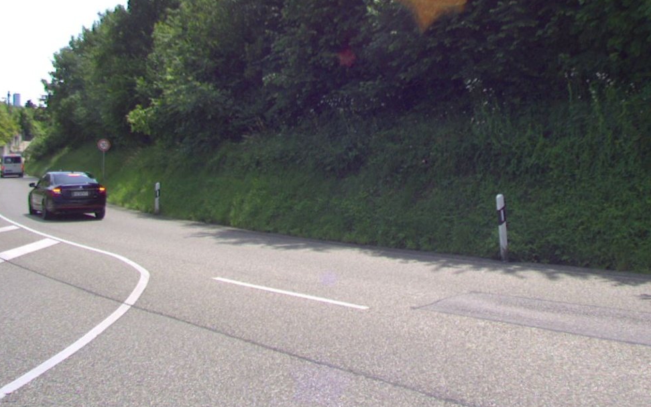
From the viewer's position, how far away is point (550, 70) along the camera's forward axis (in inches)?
538

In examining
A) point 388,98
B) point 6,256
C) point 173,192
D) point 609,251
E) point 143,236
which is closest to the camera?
point 609,251

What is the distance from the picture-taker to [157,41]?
34505 mm

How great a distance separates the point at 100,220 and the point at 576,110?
12940mm

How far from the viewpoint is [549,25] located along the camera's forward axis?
13.4m

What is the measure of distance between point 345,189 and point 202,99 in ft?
27.3

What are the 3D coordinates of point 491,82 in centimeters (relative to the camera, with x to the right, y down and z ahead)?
(365, -258, 1449)

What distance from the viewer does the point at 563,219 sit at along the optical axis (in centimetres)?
1148

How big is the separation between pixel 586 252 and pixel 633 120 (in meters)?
2.52

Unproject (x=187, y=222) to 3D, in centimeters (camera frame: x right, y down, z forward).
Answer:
(-428, 57, 2086)

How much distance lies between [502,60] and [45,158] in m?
75.1

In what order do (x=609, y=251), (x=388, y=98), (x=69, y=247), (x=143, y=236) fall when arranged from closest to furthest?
(x=609, y=251), (x=69, y=247), (x=388, y=98), (x=143, y=236)

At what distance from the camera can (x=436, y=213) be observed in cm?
1366

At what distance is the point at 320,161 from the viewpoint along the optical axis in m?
17.5

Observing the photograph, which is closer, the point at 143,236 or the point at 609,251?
the point at 609,251

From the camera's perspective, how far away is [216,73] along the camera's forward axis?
2460cm

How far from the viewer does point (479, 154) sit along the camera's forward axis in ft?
45.0

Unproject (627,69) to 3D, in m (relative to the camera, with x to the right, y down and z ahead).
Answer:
(5.77, -2.49, 12.59)

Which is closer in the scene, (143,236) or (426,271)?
(426,271)

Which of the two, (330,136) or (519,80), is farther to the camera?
(330,136)

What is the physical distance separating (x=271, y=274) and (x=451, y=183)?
16.4ft

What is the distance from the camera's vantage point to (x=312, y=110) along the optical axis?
2029 cm

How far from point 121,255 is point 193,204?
346 inches
